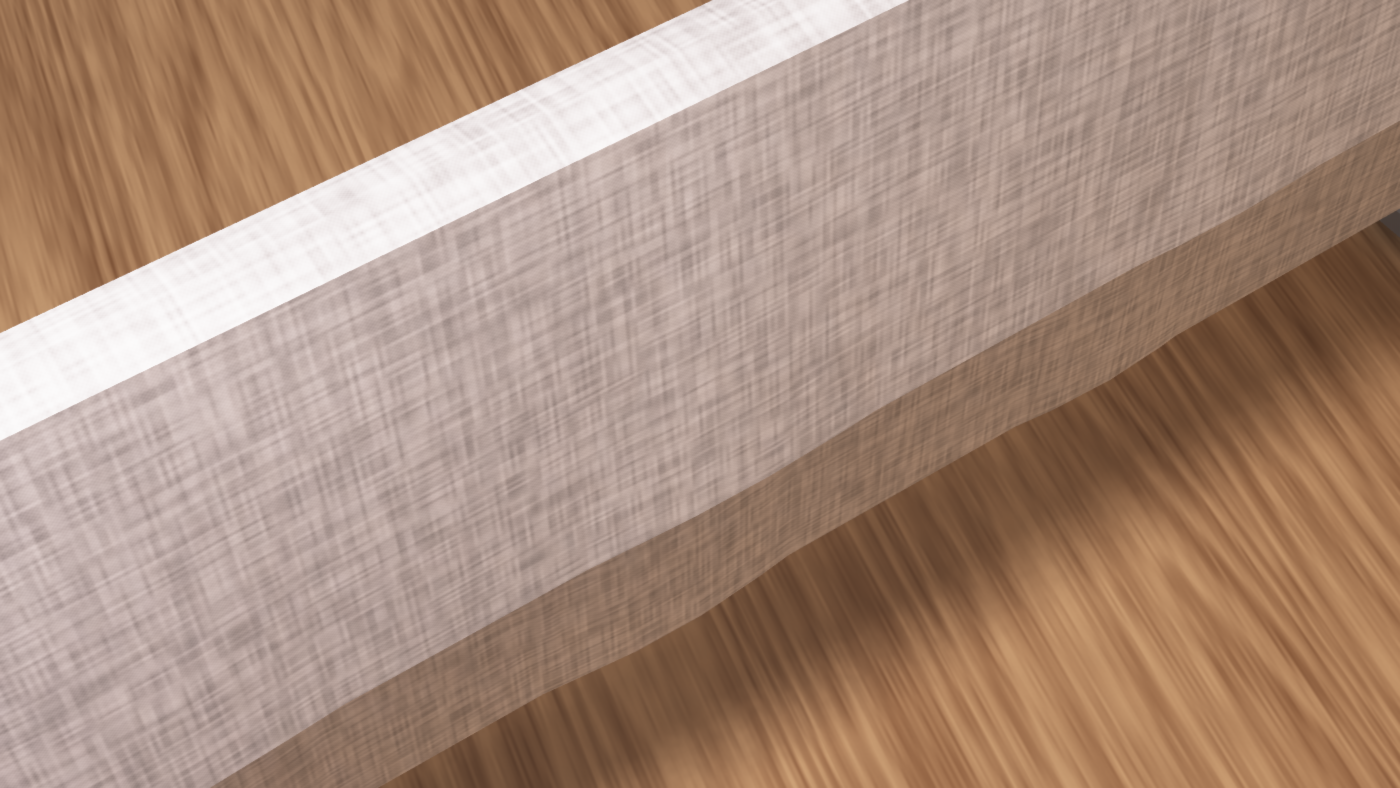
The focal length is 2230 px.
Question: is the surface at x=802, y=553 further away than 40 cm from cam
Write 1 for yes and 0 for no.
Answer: 1

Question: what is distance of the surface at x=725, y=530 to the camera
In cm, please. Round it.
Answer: about 47 cm

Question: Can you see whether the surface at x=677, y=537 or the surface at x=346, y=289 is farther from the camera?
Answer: the surface at x=677, y=537

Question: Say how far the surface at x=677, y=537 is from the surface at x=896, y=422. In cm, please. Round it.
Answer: about 6 cm

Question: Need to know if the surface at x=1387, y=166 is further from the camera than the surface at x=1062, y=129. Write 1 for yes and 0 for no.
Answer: 1

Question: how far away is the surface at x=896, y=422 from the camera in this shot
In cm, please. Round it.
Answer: about 48 cm

